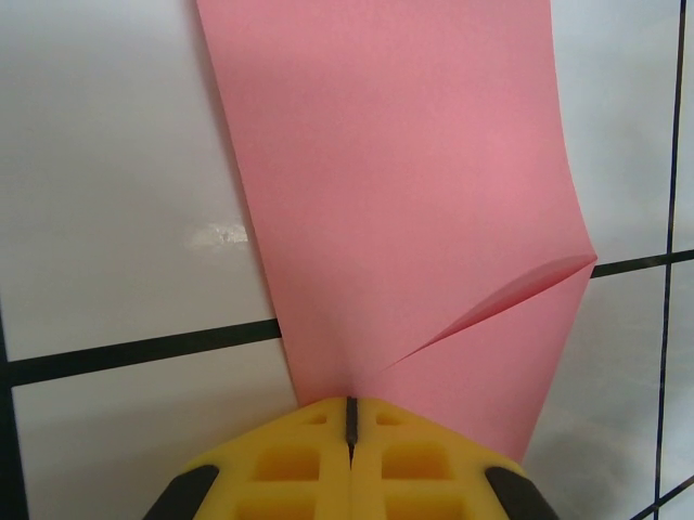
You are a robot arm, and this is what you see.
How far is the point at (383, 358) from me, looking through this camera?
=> 9.8 centimeters
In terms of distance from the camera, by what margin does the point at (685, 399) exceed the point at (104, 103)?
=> 10.9 centimeters
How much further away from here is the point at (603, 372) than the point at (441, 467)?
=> 7.6 centimeters
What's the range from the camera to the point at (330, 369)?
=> 9.2 centimeters
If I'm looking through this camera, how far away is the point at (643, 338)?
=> 15.5 centimeters
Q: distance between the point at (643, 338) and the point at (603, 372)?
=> 2.6 centimeters
